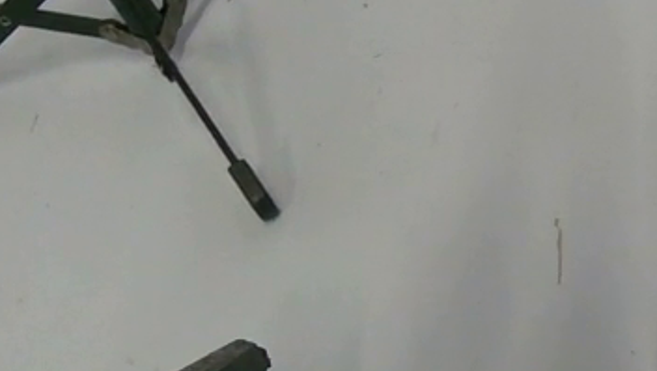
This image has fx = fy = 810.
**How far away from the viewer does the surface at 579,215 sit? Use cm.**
Maybe 26.0 cm.

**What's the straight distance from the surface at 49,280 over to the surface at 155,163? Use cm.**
Roughly 6.0 cm in a straight line.

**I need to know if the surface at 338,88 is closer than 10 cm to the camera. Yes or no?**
No.

